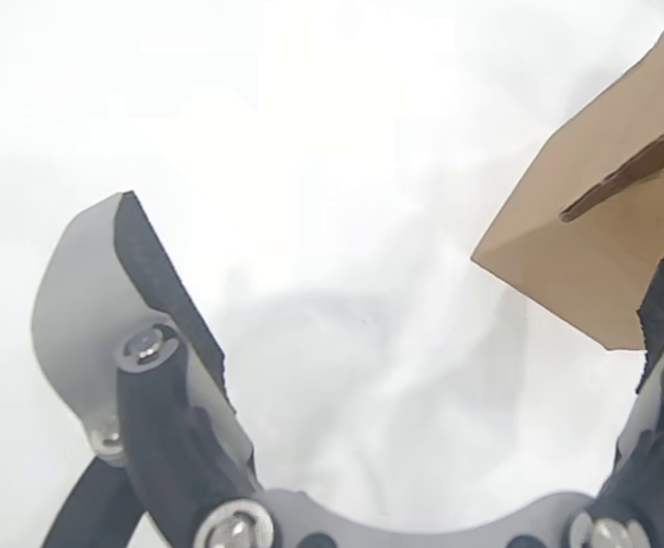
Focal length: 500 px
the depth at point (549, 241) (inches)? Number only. 6.6
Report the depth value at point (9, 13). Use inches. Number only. 8.6
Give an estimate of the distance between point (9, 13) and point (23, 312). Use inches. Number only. 5.0
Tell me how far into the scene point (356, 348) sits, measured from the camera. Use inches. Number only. 8.3
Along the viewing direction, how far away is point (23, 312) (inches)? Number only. 8.0
